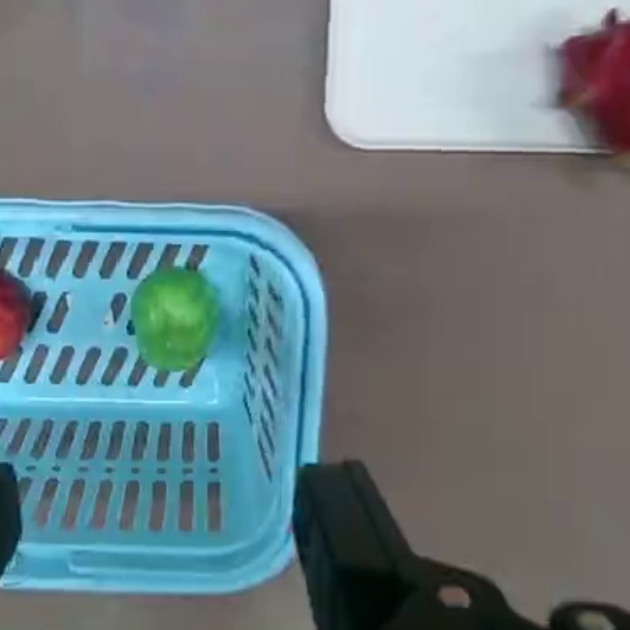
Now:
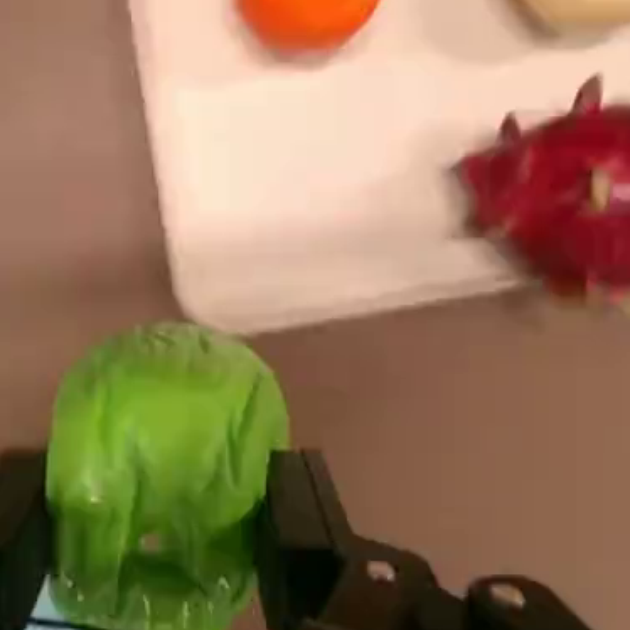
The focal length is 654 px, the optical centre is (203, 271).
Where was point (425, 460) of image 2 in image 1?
[480, 277]
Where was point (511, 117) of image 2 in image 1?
[613, 10]
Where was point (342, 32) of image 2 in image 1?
out of view
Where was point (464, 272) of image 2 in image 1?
[543, 134]
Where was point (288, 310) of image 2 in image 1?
[403, 139]
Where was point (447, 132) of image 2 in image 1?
[559, 19]
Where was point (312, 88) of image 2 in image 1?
out of view
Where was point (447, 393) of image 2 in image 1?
[509, 228]
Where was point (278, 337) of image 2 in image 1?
[391, 159]
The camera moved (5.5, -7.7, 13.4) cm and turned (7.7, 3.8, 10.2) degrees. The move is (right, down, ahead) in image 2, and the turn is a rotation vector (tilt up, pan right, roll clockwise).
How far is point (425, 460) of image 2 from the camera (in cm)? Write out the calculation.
Same point in image 1: (480, 277)
Lens distortion: small
Without the rotation = (480, 277) rotated by (-7.7, -3.8, -10.2) degrees = (436, 319)
Disparity in y = 319 - 460 = -141 px
Pixels from centre = 319 - 271 = 48 px
Depth = (focal length * move down - pixels from centre * move ahead) / disparity = (654 * (-7.7) - 48 * 13.4) / (-141) = (-5035.8 - 643.2) / (-141) = -5679 / (-141) = 40.3 cm
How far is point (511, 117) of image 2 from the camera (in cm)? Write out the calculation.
Same point in image 1: (613, 10)
Lens distortion: small
Without the rotation = (613, 10) rotated by (-7.7, -3.8, -10.2) degrees = (497, 56)
Disparity in y = 56 - 117 = -61 px
Pixels from centre = 56 - 271 = -215 px
Depth = (focal length * move down - pixels from centre * move ahead) / disparity = (654 * (-7.7) - (-215) * 13.4) / (-61) = (-5035.8 - (-2881)) / (-61) = -2154.8 / (-61) = 35.3 cm
